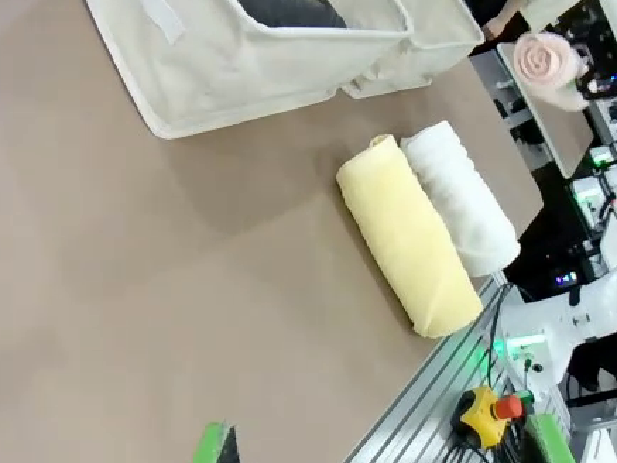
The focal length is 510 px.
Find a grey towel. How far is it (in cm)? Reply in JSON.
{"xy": [276, 6], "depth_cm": 43.5}
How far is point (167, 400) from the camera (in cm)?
32.7
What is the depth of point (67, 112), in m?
0.322
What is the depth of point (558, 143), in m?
1.931
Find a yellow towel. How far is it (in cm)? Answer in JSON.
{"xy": [407, 236], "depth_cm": 51.7}
